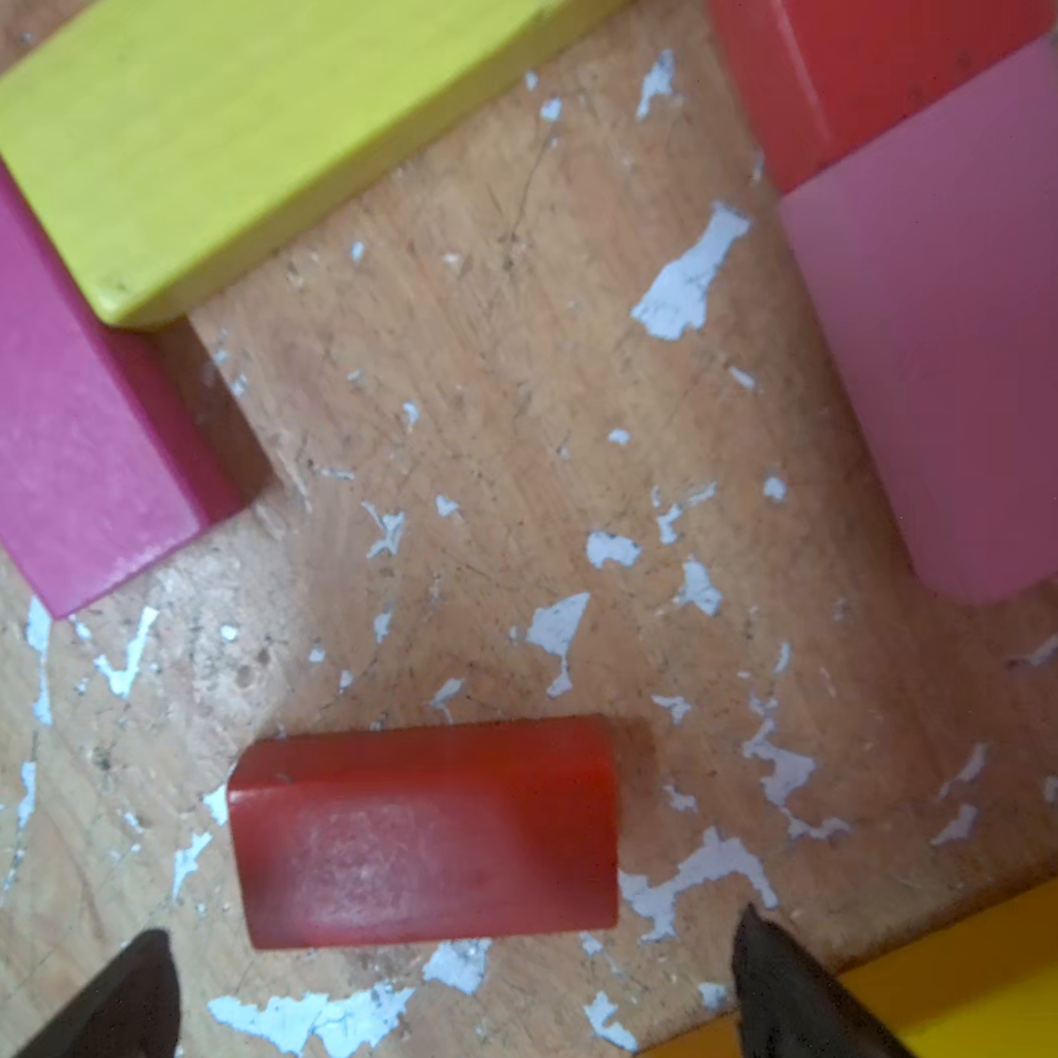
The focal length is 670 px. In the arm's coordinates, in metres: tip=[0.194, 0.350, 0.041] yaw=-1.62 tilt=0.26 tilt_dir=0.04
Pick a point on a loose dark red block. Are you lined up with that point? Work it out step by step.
Loose dark red block: pixel (422, 832)
Going straight down, the gripper lands at: (463, 907)
Gap right in the image ≈ -0.007 m
Gap up in the image ≈ 0.012 m
Image right, in the arm's axes = (cos(yaw), sin(yaw)) = (cos(-1.62), sin(-1.62)) = (-0.049, -0.999)
Image up, in the arm's axes = (-sin(yaw), cos(yaw)) = (0.999, -0.049)
Move = gap right × image right + gap up × image up = -0.007 × (-0.049, -0.999) + 0.012 × (0.999, -0.049) = (0.012, 0.006) m
Goal = tip + move = (0.194, 0.350) + (0.012, 0.006) = (0.206, 0.356) m
Length of the move = √(0.012² + 0.006²) = 0.013 m
Lined up (within 0.02 m)? 0.013 < 0.02, so yes
